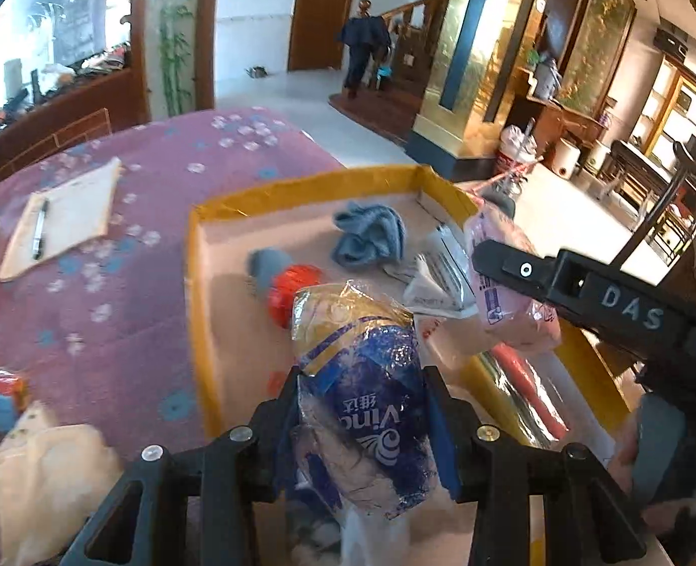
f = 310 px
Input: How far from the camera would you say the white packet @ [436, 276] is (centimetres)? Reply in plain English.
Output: Measured from the camera, the white packet @ [436, 276] is 22.4 cm away.
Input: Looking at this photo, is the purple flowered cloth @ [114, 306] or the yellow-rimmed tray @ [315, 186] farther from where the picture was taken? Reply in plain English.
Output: Between the purple flowered cloth @ [114, 306] and the yellow-rimmed tray @ [315, 186], the greater distance from the camera belongs to the yellow-rimmed tray.
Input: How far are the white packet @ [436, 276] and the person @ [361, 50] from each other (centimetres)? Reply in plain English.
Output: The segment joining the white packet @ [436, 276] and the person @ [361, 50] has a length of 297.4 cm.
